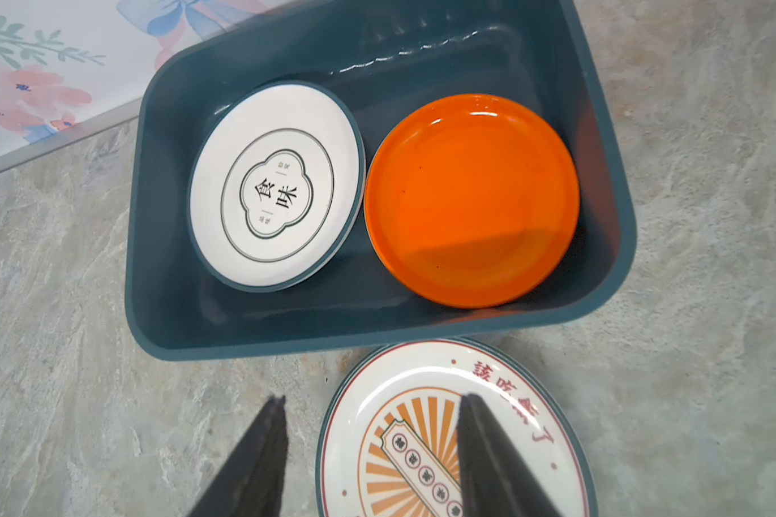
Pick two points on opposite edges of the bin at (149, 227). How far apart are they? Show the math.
True span ≈ 35.5 cm
Edge pixels: (132, 179), (611, 123)
Span in the image = √((611 - 132)² + (179 - 123)²) = 482 px
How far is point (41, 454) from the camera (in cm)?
37.6
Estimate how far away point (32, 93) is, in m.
0.446
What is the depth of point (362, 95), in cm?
35.1
